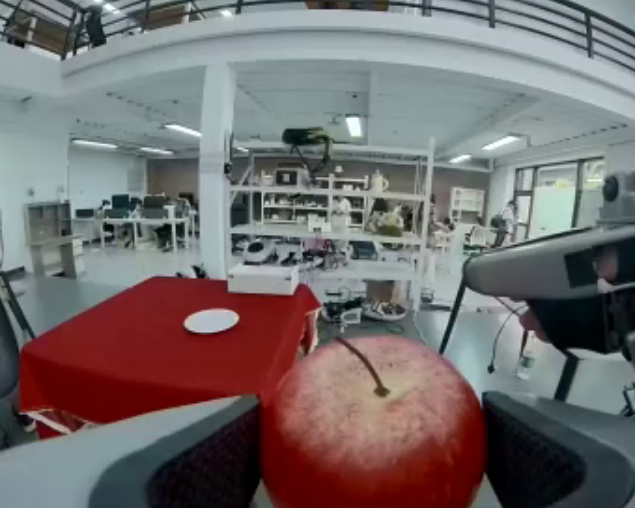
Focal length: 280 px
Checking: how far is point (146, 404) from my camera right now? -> Roughly 1.8 ft.
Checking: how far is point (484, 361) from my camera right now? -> Roughly 5.8 ft.
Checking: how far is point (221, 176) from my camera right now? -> Roughly 8.9 ft.
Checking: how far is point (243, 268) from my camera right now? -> Roughly 3.7 ft.
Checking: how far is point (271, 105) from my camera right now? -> Roughly 15.2 ft.
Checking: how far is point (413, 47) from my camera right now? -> Roughly 7.1 ft.
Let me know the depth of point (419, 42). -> It's about 7.0 ft away.
